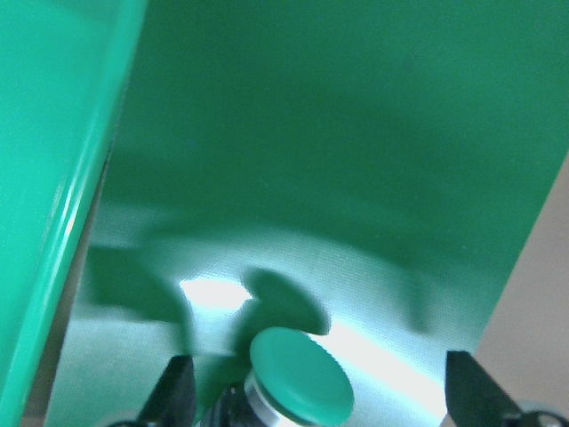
> Depth reading at the point at column 79, row 127, in millimeters? No need to be exact.
~181 mm
> What's the depth of the point at column 102, row 186 in this frame, in millimeters? No need to be exact.
~134 mm
> The point at column 17, row 193 and the point at column 264, row 232: which is further from the camera?
The point at column 17, row 193
> How much distance separates the camera from the point at column 508, row 235, in millimeters? No need to be exact.
~153 mm
> Please tell me the depth of the point at column 167, row 14 as seen from the camera. Use millimeters. No need to be exact.
~124 mm
